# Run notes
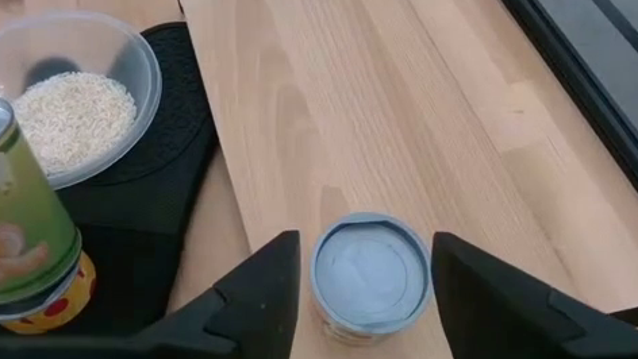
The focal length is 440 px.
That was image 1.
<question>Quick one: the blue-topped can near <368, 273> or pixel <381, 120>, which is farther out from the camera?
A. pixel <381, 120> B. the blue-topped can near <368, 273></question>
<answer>A.</answer>
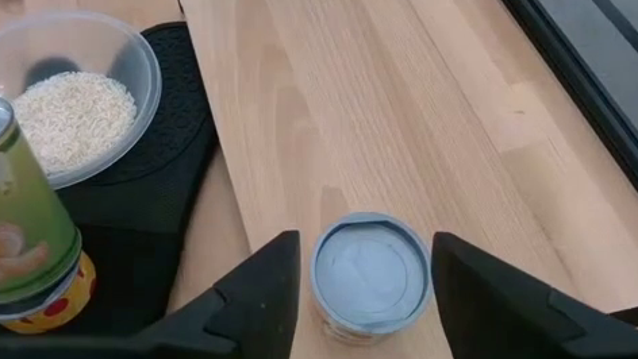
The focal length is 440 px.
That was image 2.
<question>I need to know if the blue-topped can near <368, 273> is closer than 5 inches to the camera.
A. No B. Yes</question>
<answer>A.</answer>
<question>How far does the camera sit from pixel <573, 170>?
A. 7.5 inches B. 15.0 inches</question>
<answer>B.</answer>
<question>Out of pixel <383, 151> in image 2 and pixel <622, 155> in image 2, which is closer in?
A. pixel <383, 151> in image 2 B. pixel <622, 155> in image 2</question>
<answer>A.</answer>
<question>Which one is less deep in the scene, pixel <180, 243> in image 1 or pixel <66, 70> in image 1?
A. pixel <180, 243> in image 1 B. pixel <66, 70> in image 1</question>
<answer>A.</answer>
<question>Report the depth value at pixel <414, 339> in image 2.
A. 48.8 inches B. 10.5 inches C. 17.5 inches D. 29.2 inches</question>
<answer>B.</answer>
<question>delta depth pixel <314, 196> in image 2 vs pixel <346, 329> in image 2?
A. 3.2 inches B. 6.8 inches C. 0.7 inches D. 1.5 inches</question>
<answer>A.</answer>
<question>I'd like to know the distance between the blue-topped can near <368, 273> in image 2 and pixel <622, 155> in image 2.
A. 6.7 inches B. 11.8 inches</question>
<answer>B.</answer>
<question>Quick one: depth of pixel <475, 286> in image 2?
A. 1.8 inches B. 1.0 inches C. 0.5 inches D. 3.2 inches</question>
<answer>D.</answer>
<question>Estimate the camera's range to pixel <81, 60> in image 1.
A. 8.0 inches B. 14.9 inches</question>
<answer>B.</answer>
